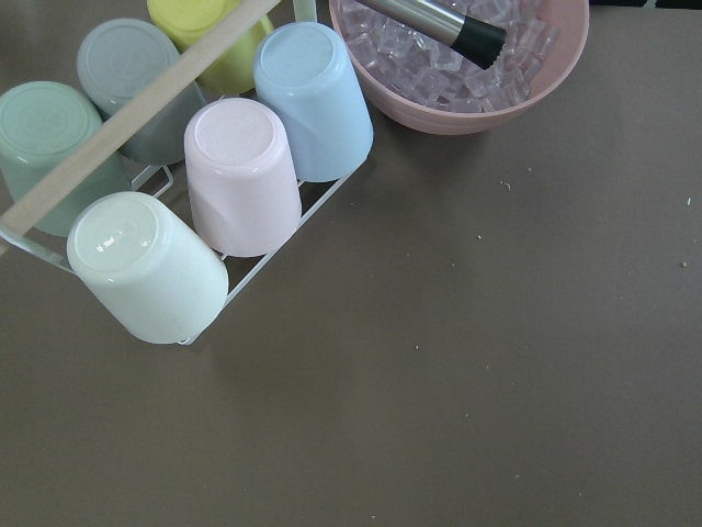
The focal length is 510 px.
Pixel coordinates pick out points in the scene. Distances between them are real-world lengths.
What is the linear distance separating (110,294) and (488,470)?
306mm

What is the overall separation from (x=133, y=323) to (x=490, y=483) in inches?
11.46

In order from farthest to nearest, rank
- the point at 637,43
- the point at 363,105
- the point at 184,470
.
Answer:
1. the point at 637,43
2. the point at 184,470
3. the point at 363,105

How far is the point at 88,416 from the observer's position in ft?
1.31

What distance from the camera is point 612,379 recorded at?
1.379 ft

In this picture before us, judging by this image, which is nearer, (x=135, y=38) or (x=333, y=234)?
(x=135, y=38)

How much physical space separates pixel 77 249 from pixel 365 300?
22.7 centimetres

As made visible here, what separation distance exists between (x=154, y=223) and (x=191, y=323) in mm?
72

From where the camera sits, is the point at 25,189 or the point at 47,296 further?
the point at 47,296

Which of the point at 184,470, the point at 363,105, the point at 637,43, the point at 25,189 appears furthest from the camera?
the point at 637,43

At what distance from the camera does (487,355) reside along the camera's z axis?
421mm

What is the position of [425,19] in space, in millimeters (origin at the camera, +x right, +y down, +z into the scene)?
(55, -185, 381)

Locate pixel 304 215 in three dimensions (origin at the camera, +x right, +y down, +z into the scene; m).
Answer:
(-0.040, -0.043, 0.436)

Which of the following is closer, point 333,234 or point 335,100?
point 335,100

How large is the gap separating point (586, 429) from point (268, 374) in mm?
260

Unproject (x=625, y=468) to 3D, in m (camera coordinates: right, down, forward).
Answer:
(0.219, 0.161, 0.405)

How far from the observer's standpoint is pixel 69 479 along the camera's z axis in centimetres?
38.8

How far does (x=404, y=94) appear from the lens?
1.363 feet

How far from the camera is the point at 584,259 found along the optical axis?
44.2cm

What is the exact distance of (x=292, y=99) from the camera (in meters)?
0.30

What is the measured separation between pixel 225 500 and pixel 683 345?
395mm

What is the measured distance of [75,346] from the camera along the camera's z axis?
41.0cm

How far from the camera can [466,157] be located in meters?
0.46
